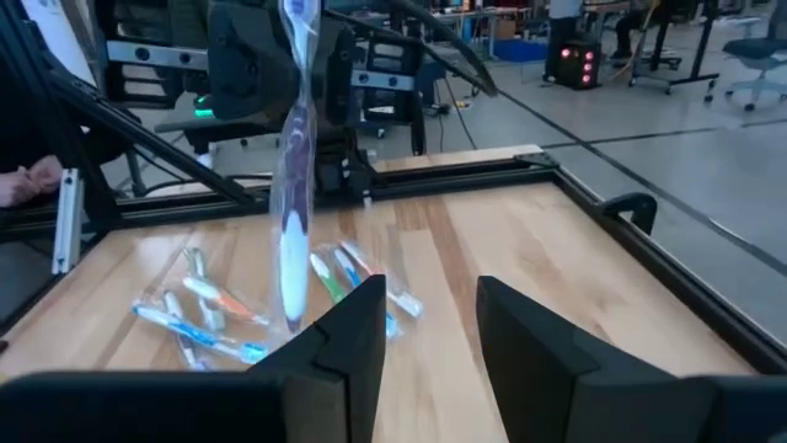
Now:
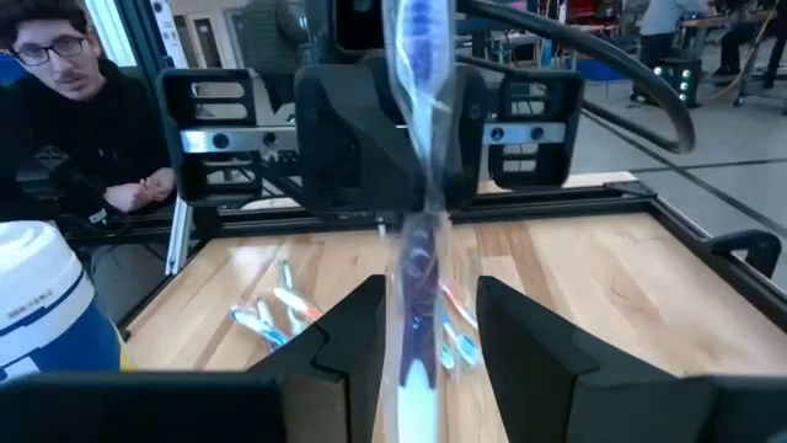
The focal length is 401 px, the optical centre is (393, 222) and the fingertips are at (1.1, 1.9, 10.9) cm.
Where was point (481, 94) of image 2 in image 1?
[350, 44]
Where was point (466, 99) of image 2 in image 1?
[338, 46]
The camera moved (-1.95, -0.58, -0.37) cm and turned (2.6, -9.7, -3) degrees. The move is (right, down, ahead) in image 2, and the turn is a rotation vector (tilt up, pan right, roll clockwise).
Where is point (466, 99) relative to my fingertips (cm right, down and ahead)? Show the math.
In image 1: (338, 46)
Lens distortion: small
With the camera's turn undone = (338, 46) rotated by (-2.6, 9.7, 3) degrees = (415, 68)
Parallax in x = 415 - 466 = -51 px
Pixels from centre = 415 - 393 = 22 px
Depth = (focal length * move right - pixels from centre * move ahead) / parallax = (401 * (-1.95) - 22 * (-0.37)) / (-51) = (-781.95 - (-8.14)) / (-51) = -773.81 / (-51) = 15.2 cm
Right of the camera = (x - centre x) * depth / focal length = (466 - 393) * 15.2 / 401 = 2.8 cm
Down from the camera = (y - centre y) * depth / focal length = (99 - 222) * 15.2 / 401 = -4.7 cm
From the fingertips = (right, down, depth) - fingertips = (2.8, -4.7, 15.2) - (1.1, 1.9, 10.9) = (1.7, -6.6, 4.3) cm
Between the fingers? no
